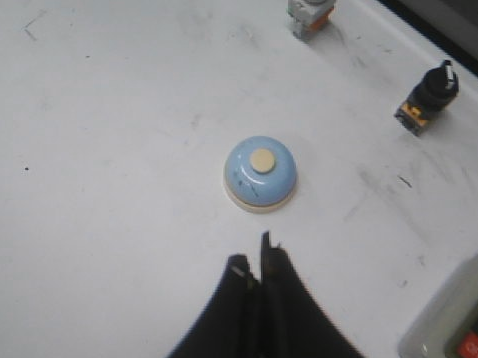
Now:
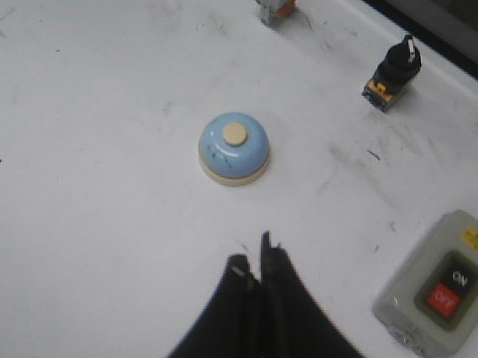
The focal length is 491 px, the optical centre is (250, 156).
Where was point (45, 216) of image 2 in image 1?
[66, 233]
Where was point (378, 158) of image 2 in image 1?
[409, 185]
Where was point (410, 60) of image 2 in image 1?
[448, 87]
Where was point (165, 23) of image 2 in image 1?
[193, 33]
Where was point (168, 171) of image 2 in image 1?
[192, 191]
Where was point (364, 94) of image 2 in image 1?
[397, 116]
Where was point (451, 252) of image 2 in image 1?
out of view
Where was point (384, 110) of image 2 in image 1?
[417, 134]
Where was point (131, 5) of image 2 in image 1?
[159, 13]
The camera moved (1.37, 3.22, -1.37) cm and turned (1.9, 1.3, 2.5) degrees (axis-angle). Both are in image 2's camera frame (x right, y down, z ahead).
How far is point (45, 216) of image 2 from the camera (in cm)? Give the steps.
Same point in image 1: (66, 233)
Lens distortion: small
With the camera's turn undone = (66, 233) rotated by (-1.9, -1.3, -2.5) degrees = (56, 259)
Disparity in y = 259 - 216 = 43 px
Pixels from centre = 259 - 156 = 103 px
Depth = (focal length × move down - pixels from centre × move ahead) / disparity = (491 × 3.22 - 103 × (-1.37)) / 43 = (1581.02 - (-141.11)) / 43 = 1722.13 / 43 = 40.0 cm
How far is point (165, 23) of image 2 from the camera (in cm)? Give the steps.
Same point in image 1: (193, 33)
Lens distortion: small
With the camera's turn undone = (193, 33) rotated by (-1.9, -1.3, -2.5) degrees = (177, 53)
Disparity in y = 53 - 23 = 30 px
Pixels from centre = 53 - 156 = -103 px
Depth = (focal length × move down - pixels from centre × move ahead) / disparity = (491 × 3.22 - (-103) × (-1.37)) / 30 = (1581.02 - 141.11) / 30 = 1439.91 / 30 = 48.0 cm
